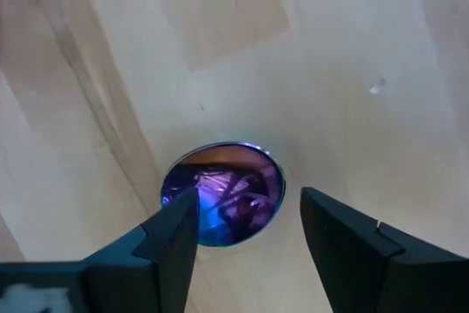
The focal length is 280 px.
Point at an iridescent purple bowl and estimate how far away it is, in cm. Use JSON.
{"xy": [232, 169], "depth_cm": 11.4}
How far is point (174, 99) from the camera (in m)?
0.13
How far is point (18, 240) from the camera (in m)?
0.16
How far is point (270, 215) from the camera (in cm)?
11.7
